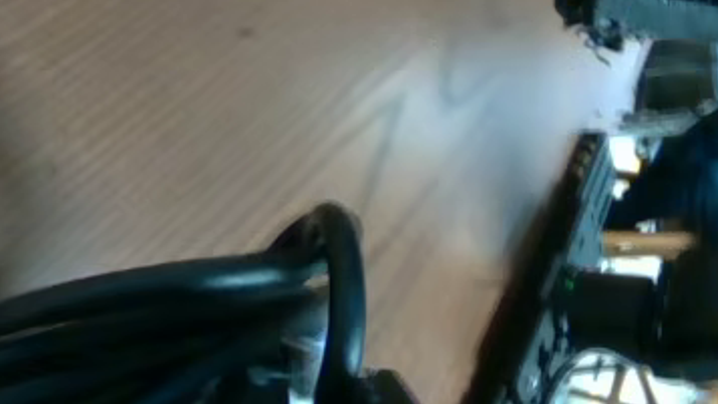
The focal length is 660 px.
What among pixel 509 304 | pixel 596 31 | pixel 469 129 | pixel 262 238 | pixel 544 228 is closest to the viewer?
pixel 596 31

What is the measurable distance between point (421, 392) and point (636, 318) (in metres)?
0.17

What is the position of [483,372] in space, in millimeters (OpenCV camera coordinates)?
(86, 119, 469)

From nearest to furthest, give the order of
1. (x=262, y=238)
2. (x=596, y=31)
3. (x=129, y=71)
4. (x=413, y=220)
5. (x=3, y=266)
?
1. (x=596, y=31)
2. (x=3, y=266)
3. (x=129, y=71)
4. (x=262, y=238)
5. (x=413, y=220)

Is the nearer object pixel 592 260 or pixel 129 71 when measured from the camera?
pixel 129 71

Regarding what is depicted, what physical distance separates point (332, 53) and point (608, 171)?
40.5 cm

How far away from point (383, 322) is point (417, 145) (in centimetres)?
10.6

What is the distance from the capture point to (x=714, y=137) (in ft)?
6.29

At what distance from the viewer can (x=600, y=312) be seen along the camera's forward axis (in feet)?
1.60

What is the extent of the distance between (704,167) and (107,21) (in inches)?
75.12

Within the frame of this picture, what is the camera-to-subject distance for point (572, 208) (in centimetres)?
57.0

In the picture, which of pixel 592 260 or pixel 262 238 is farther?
pixel 592 260

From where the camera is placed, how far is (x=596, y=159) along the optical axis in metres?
0.62

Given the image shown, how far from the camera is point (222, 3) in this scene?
0.865ft

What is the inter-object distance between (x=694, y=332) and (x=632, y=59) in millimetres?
464

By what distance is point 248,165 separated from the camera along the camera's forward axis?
0.28 meters

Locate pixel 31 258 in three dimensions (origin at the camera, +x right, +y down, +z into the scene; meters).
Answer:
(-0.104, 0.018, 0.200)

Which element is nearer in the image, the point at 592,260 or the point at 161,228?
the point at 161,228

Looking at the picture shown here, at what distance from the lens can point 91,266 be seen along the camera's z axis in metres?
0.22

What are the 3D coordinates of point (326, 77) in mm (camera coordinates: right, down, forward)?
(-16, -62, 321)

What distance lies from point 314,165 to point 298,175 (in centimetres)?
1.3

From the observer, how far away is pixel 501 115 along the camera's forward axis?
49.4cm

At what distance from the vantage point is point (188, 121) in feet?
0.82
